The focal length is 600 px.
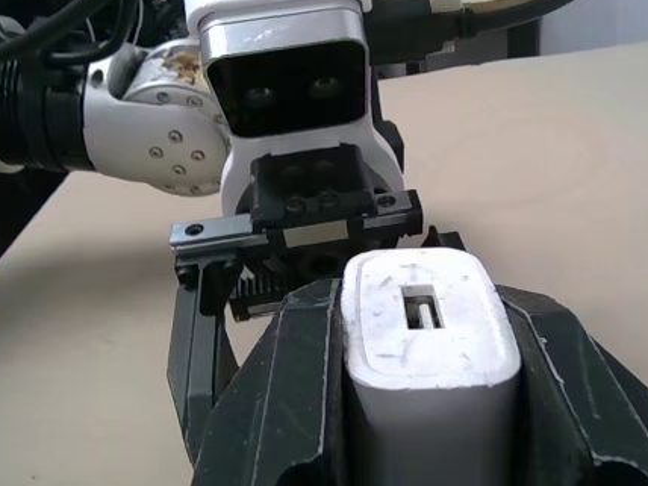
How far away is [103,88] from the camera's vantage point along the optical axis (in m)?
0.26

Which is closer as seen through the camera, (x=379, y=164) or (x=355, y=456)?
(x=355, y=456)

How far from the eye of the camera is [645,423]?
2.34 inches

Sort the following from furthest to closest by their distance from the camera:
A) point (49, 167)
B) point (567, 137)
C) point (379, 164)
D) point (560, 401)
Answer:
point (567, 137) → point (49, 167) → point (379, 164) → point (560, 401)

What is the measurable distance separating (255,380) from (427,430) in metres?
0.02

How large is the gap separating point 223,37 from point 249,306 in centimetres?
8.7

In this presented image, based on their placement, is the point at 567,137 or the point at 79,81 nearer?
the point at 79,81

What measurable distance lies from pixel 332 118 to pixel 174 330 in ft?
0.25

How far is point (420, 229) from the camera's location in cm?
18.0

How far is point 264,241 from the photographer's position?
174 mm

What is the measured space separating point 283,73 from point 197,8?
25 millimetres

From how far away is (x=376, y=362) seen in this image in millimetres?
71

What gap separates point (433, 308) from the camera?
3.26 inches

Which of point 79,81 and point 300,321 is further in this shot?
point 79,81

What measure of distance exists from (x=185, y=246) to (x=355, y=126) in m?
0.06

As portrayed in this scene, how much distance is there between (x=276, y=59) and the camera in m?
0.15

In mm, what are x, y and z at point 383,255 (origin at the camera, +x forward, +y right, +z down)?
(93, 9, 2)

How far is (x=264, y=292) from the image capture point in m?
0.19

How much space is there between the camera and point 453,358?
7.0cm

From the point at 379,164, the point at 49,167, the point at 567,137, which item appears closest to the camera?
the point at 379,164

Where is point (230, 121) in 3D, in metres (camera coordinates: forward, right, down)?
(0.168, -0.026, -0.034)

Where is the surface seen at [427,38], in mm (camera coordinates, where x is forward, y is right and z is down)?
(170, 30, -59)
